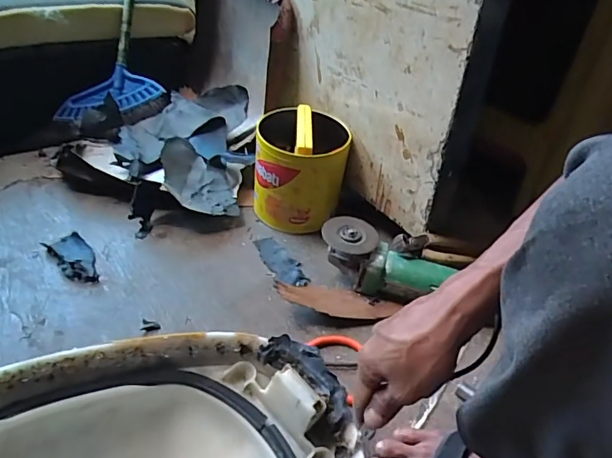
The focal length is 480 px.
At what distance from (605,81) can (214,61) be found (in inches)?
32.18

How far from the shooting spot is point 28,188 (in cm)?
80.7

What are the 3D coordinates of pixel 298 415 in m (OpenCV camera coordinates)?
(-0.007, 0.165, 0.428)

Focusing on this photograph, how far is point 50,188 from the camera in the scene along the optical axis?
810 mm

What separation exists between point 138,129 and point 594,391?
89.2 centimetres

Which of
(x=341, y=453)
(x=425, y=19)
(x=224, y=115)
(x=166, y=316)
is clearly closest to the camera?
(x=341, y=453)

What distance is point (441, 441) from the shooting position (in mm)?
505

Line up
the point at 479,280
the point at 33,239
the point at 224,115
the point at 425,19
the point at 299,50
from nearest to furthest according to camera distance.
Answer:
the point at 479,280, the point at 425,19, the point at 33,239, the point at 299,50, the point at 224,115

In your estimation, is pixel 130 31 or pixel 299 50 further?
pixel 130 31

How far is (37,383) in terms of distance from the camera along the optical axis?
390 mm

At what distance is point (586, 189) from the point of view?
200mm

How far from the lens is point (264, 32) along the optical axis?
2.689 feet

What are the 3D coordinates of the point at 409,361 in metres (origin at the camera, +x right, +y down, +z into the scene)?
(0.079, 0.100, 0.363)

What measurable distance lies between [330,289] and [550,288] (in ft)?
1.599

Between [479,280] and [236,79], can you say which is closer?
[479,280]

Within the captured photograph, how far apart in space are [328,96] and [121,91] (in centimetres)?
44.1

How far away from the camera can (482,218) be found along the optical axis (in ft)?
2.655

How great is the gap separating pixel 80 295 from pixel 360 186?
453 millimetres

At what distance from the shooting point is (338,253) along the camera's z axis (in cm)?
66.9

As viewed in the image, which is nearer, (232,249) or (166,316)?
(166,316)

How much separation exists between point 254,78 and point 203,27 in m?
0.292

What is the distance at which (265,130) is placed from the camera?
0.816 metres

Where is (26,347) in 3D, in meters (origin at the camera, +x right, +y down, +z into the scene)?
(-0.343, 0.144, 0.596)
